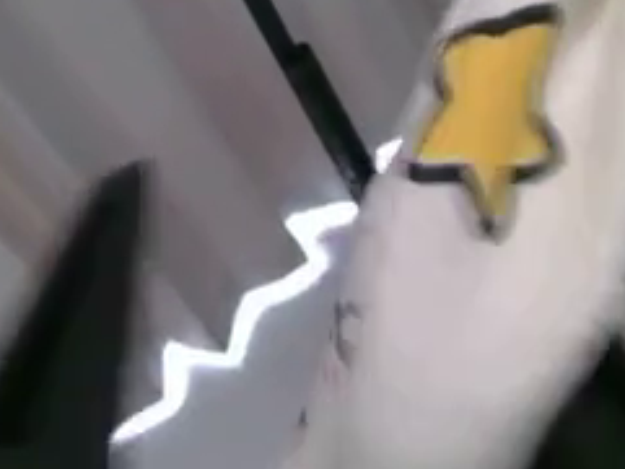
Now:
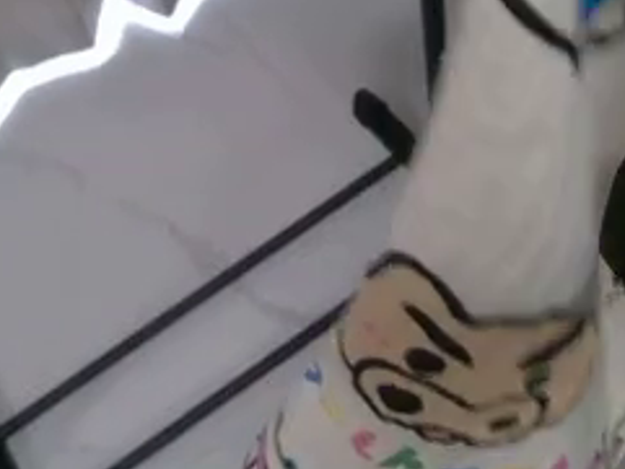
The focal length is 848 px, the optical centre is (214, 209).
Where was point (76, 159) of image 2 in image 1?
out of view
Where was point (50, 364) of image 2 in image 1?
out of view
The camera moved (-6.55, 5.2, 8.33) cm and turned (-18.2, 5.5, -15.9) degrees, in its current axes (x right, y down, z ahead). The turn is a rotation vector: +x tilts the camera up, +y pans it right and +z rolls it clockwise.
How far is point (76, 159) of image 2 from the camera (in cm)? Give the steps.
Match in image 1: out of view, so can't triangulate
Estimated depth ~ 128.1 cm
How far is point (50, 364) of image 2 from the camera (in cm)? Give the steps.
Match in image 1: out of view, so can't triangulate
Estimated depth ~ 114.4 cm
